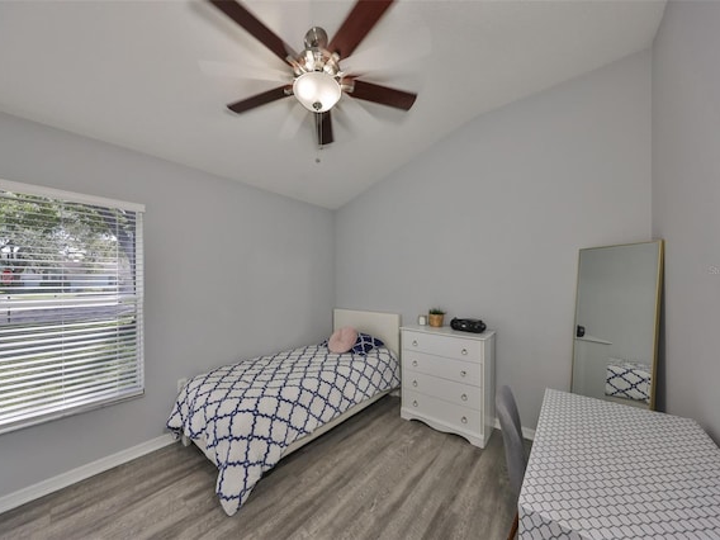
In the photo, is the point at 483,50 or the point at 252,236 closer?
the point at 483,50

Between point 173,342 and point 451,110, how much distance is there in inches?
124

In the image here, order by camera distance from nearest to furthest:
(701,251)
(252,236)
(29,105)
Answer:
1. (701,251)
2. (29,105)
3. (252,236)

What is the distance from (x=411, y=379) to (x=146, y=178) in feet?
9.40

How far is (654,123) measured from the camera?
1.91 metres

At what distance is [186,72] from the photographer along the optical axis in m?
1.63

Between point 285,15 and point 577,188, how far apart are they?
234cm

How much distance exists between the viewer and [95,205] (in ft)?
6.03

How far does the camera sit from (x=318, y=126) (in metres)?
1.85

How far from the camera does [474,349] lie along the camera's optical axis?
234 cm

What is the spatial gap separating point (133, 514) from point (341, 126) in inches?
118

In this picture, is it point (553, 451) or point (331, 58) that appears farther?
point (331, 58)

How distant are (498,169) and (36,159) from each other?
11.3ft

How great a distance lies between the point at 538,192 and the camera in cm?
240

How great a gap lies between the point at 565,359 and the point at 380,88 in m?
2.39

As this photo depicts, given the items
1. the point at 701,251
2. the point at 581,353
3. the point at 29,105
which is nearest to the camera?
the point at 701,251

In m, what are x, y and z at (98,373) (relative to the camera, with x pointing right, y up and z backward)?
(-1.83, -0.72, -1.87)

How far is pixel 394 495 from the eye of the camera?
1.77m

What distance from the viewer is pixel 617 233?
2086mm

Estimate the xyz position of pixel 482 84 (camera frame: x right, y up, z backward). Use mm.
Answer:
(971, 1487, -2278)

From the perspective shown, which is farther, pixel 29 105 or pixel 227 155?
pixel 227 155

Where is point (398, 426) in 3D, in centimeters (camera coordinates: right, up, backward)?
(34, -143, -257)

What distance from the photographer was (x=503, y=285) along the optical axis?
2564 mm
